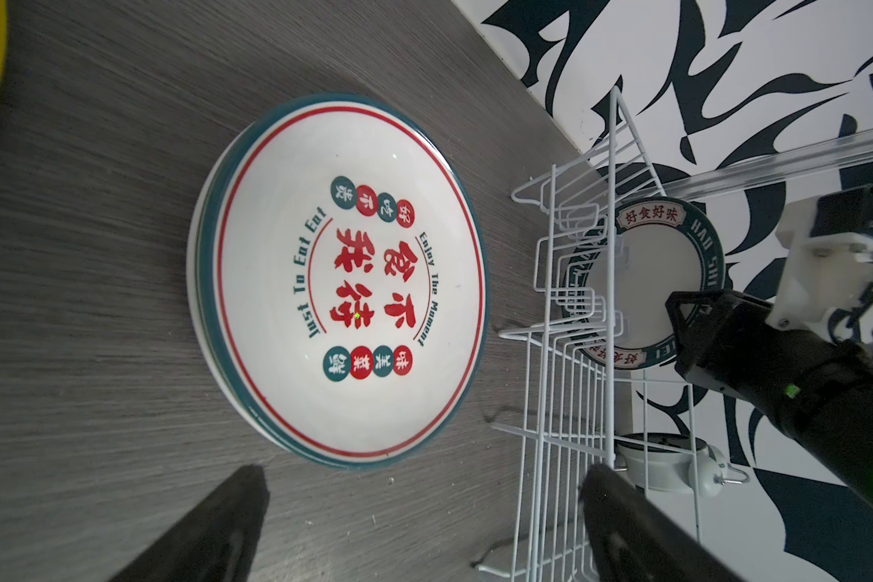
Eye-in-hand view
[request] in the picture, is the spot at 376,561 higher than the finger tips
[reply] No.
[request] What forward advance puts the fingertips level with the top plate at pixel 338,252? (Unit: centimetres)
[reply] For the fingertips to be even with the top plate at pixel 338,252, the arm must advance 13.1 centimetres.
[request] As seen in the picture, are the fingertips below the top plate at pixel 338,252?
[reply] Yes.
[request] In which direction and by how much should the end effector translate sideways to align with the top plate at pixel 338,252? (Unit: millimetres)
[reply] The left/right displacement of the top plate at pixel 338,252 relative to the tool tip is 47 millimetres to the left.
